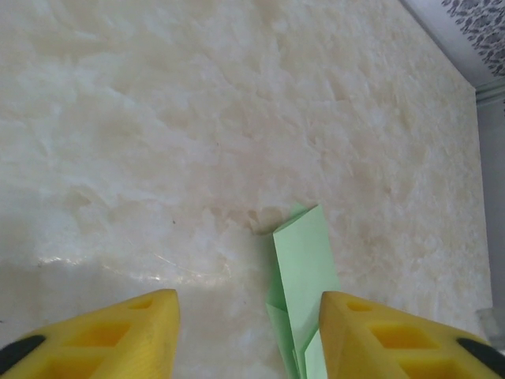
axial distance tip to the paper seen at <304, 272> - 153 mm
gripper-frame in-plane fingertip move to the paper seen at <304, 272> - right: 50 mm, then down: 118 mm
